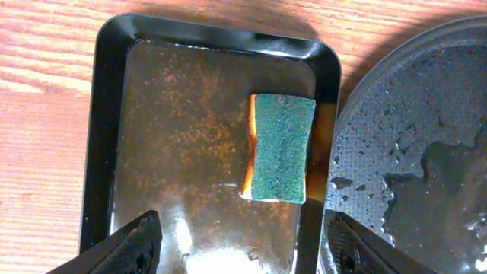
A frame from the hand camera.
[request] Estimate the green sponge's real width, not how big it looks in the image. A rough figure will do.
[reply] approximately 48 millimetres
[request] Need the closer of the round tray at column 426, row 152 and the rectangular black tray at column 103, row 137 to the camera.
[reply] the rectangular black tray
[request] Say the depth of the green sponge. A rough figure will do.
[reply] approximately 203 millimetres
